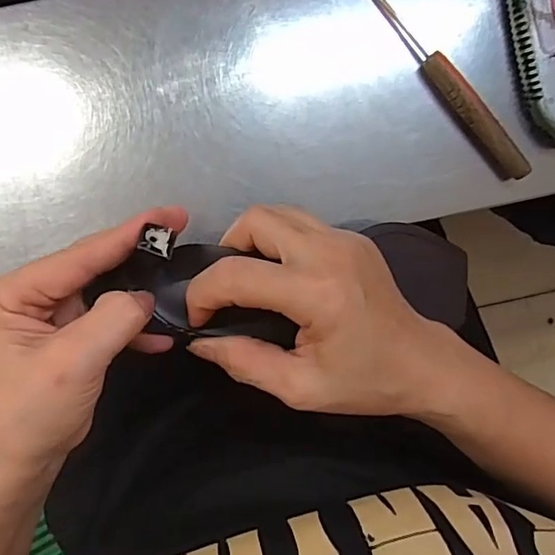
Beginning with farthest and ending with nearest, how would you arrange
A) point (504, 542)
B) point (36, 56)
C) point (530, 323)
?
point (530, 323)
point (36, 56)
point (504, 542)

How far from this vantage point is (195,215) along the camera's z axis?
350 mm

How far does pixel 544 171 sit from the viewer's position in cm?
37.1

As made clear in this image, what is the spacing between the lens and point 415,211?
353 millimetres

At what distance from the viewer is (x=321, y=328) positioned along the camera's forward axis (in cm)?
23.0

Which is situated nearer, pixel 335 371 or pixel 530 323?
pixel 335 371

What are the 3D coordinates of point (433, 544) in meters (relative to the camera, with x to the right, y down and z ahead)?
(0.059, 0.101, 0.206)

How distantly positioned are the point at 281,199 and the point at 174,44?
12.6 centimetres

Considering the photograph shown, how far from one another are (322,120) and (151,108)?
4.50 inches

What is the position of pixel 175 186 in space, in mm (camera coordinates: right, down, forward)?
(-69, -62, 347)

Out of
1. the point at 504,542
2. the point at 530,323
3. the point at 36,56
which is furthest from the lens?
the point at 530,323

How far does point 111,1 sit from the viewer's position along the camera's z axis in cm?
33.9

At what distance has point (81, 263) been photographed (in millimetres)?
234

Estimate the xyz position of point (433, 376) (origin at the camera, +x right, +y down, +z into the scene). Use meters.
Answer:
(0.074, 0.046, 0.254)

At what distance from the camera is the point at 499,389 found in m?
0.266

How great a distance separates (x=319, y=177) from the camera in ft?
1.147

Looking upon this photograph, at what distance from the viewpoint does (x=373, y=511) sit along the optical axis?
0.223 meters

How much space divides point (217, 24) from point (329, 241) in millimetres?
189

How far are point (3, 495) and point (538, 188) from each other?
36.8 cm

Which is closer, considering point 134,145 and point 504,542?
point 504,542

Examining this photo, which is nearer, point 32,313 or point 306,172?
point 32,313

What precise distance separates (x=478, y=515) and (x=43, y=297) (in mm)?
206

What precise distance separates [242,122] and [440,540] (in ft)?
0.855
